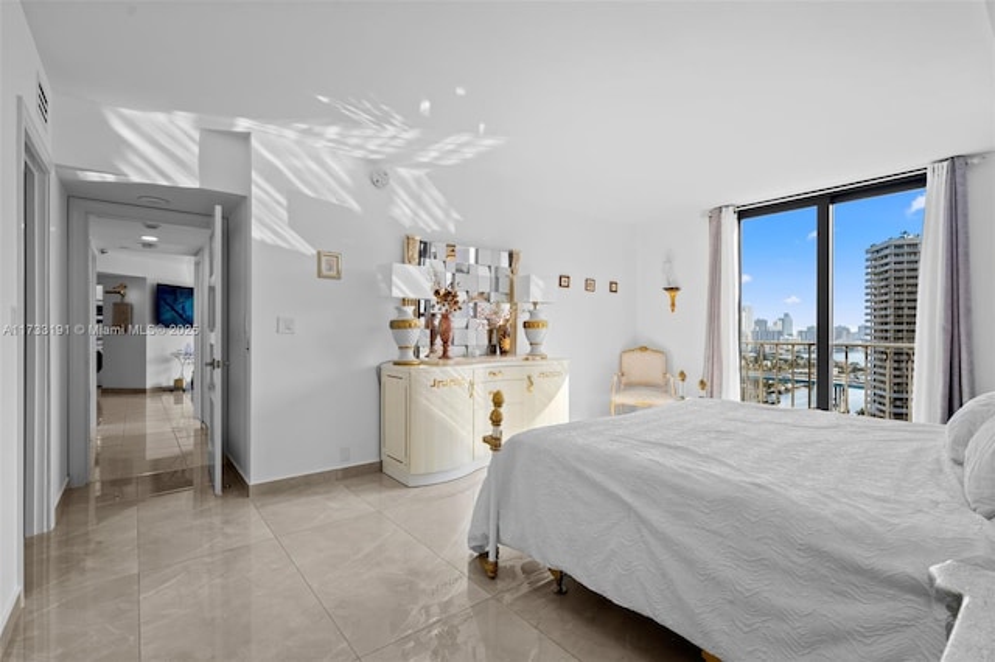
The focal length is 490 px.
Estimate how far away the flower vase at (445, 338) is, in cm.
406.2
